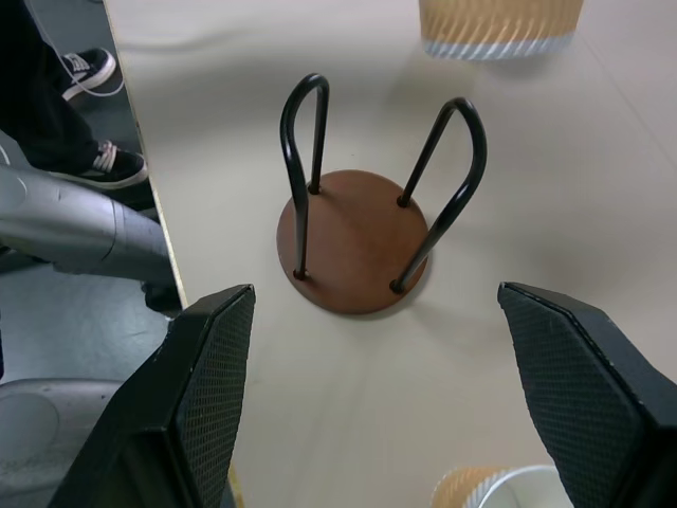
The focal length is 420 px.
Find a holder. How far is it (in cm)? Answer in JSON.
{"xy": [367, 232], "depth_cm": 30.0}
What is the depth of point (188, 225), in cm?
30.0
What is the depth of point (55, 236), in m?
0.42
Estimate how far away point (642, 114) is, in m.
0.37
